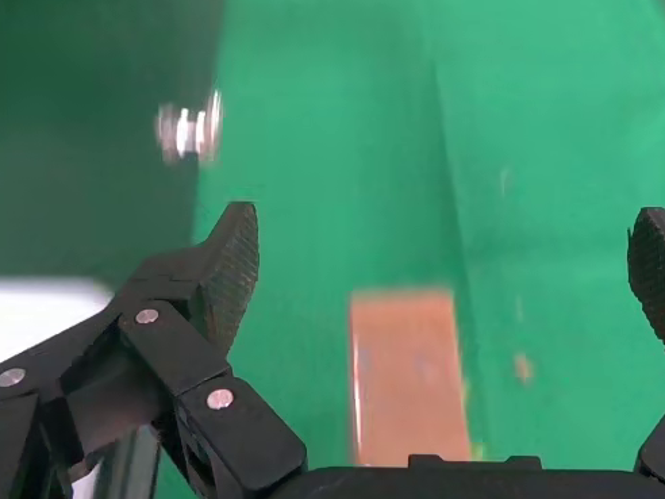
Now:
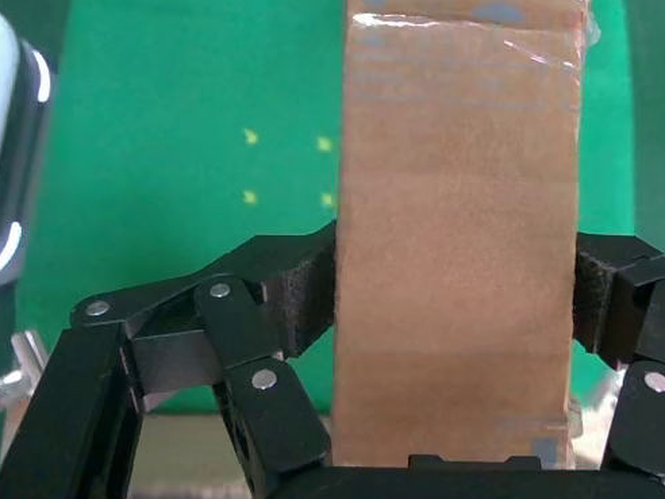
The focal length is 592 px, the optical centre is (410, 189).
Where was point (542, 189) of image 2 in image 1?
moved
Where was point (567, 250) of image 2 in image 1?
moved
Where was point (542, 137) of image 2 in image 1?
moved
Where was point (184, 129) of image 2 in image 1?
[306, 399]
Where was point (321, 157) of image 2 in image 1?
hidden
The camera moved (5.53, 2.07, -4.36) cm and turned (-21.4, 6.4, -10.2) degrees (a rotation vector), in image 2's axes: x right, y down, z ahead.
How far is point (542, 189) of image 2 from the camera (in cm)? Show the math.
In image 1: it moved, so can't triangulate
Estimated depth: about 12.3 cm
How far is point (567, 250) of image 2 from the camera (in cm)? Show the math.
In image 1: it moved, so can't triangulate
Estimated depth: about 12.4 cm
